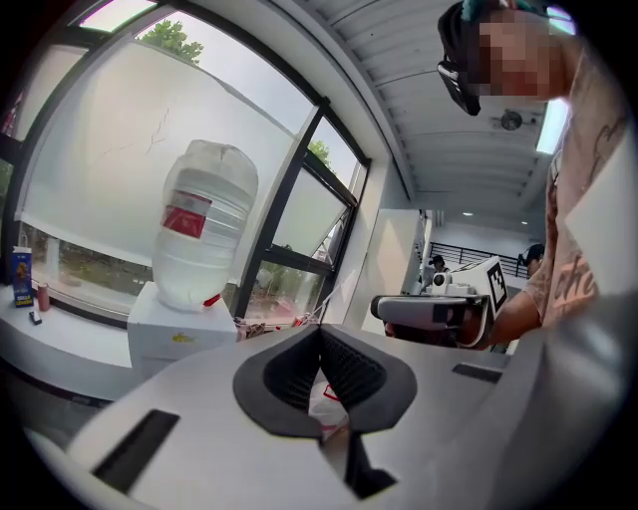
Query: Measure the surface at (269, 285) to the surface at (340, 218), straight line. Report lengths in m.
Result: 1.05 meters
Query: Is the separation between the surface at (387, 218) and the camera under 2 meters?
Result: yes
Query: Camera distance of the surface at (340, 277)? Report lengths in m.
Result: 1.58 meters
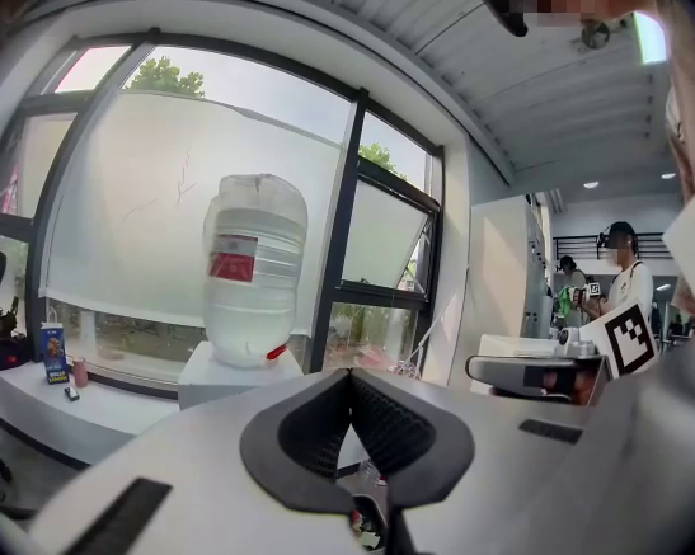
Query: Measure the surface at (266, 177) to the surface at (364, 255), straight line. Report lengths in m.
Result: 0.92 meters
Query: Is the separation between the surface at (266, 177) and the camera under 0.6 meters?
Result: yes
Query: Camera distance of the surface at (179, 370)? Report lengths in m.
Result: 0.74 meters
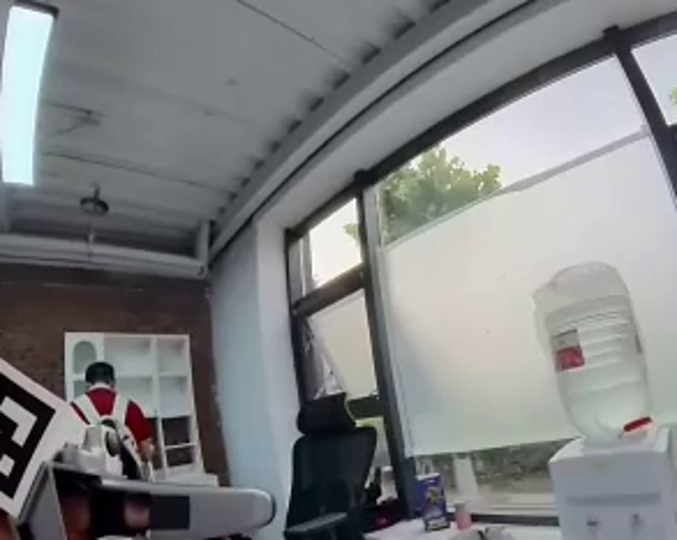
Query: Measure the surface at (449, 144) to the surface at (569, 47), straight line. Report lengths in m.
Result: 0.82 meters
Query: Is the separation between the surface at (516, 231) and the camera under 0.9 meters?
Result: no
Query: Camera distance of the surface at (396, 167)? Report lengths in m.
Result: 2.23 meters
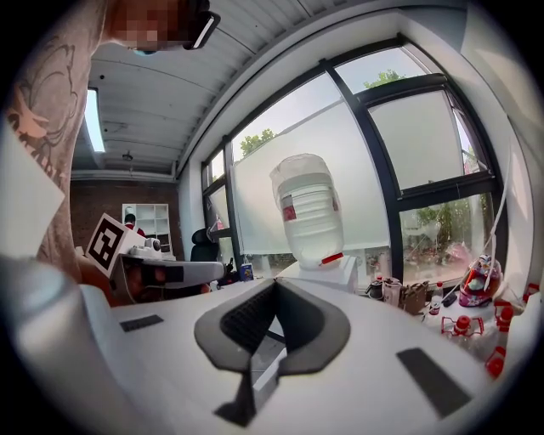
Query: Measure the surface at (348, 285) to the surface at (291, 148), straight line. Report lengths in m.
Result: 1.20 meters
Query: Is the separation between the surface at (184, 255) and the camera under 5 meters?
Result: yes
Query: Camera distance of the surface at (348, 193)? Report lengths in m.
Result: 0.88 meters
